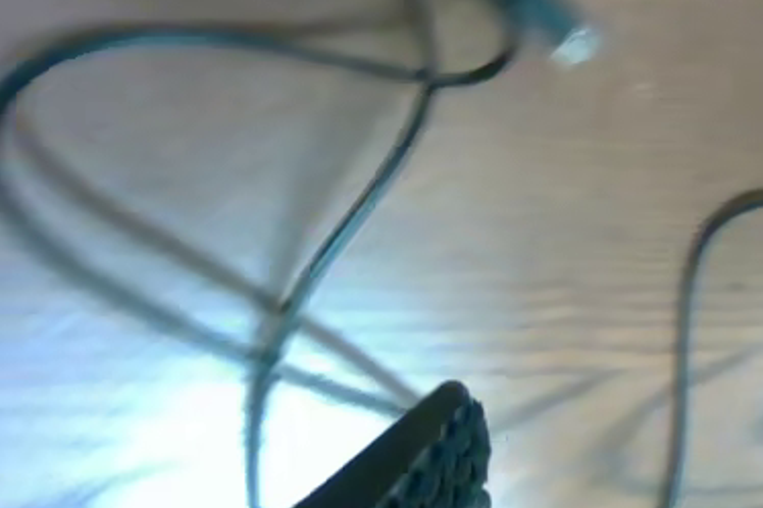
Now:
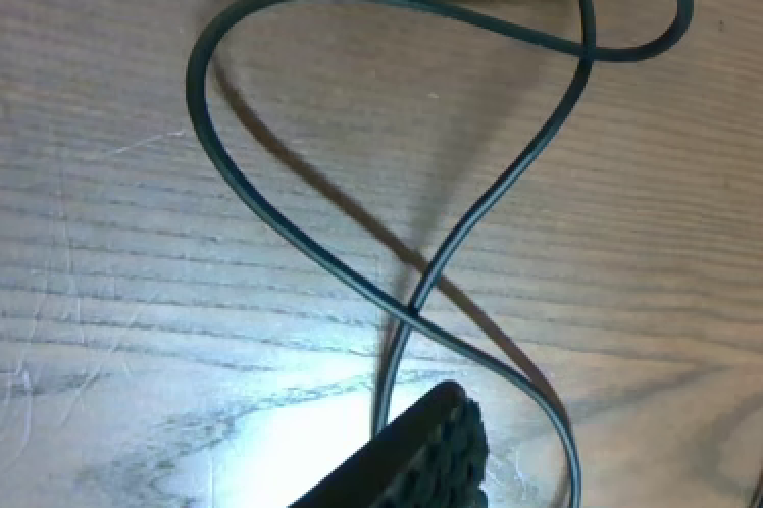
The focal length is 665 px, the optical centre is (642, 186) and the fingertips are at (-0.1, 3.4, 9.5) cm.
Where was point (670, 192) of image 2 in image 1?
[541, 207]
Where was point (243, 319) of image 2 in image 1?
[84, 393]
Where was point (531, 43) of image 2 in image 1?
[370, 75]
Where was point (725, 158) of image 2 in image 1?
[594, 166]
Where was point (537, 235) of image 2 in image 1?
[406, 265]
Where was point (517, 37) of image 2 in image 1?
[354, 70]
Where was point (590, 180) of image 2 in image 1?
[457, 203]
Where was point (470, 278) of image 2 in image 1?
[338, 316]
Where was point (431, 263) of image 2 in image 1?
[293, 306]
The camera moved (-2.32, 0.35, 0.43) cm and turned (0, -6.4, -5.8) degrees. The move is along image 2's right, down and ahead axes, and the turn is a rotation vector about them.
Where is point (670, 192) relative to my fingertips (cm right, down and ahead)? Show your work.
Match in image 1: (541, 207)
Lens distortion: small
Without the rotation = (541, 207) rotated by (0, 6.4, 5.8) degrees = (614, 200)
Disparity in x = 614 - 670 = -56 px
Pixels from centre = 614 - 642 = -28 px
Depth = (focal length * move right - pixels from centre * move ahead) / disparity = (665 * (-2.32) - (-28) * 0.43) / (-56) = (-1542.8 - (-12.04)) / (-56) = -1530.76 / (-56) = 27.3 cm
Right of the camera = (x - centre x) * depth / focal length = (670 - 642) * 27.3 / 665 = 1.1 cm
Down from the camera = (y - centre y) * depth / focal length = (192 - 186) * 27.3 / 665 = 0.2 cm
Offset = (right, down, depth) - fingertips = (1.1, 0.2, 27.3) - (-0.1, 3.4, 9.5) = (1.2, -3.2, 17.8) cm
Between the fingers? no
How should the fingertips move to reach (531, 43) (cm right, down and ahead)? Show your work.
Match in image 1: (370, 75)
Lens distortion: small
Without the rotation = (370, 75) rotated by (0, 6.4, 5.8) degrees = (465, 57)
Disparity in x = 465 - 531 = -66 px
Pixels from centre = 465 - 642 = -177 px
Depth = (focal length * move right - pixels from centre * move ahead) / disparity = (665 * (-2.32) - (-177) * 0.43) / (-66) = (-1542.8 - (-76.11)) / (-66) = -1466.69 / (-66) = 22.2 cm
Right of the camera = (x - centre x) * depth / focal length = (531 - 642) * 22.2 / 665 = -3.7 cm
Down from the camera = (y - centre y) * depth / focal length = (43 - 186) * 22.2 / 665 = -4.8 cm
Offset = (right, down, depth) - fingertips = (-3.7, -4.8, 22.2) - (-0.1, 3.4, 9.5) = (-3.6, -8.2, 12.7) cm
Between the fingers? no
